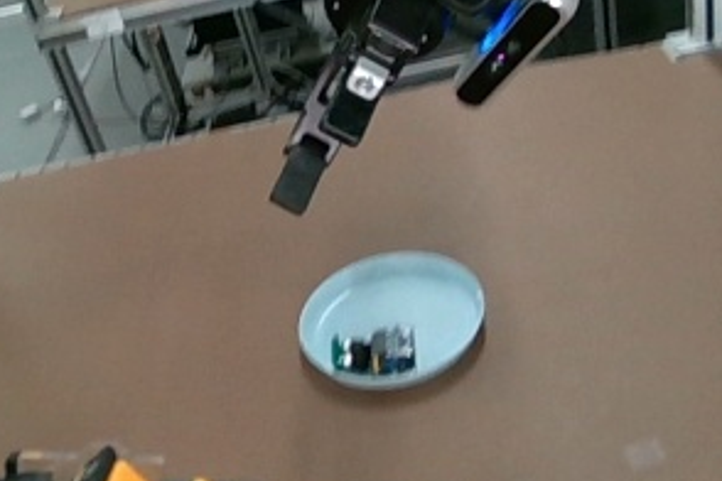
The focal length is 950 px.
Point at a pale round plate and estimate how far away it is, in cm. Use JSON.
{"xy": [423, 293], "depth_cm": 97.8}
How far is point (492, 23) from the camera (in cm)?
48.3
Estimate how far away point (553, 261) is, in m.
0.989
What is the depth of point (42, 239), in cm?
127.5
